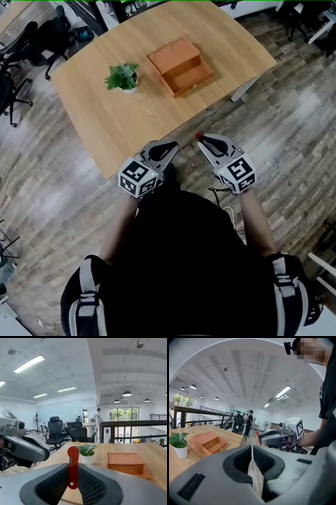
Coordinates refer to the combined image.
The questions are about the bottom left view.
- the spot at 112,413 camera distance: 647 centimetres
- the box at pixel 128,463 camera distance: 44 centimetres
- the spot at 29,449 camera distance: 12 centimetres
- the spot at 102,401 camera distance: 648 centimetres
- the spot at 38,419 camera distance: 584 centimetres
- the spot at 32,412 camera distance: 563 centimetres
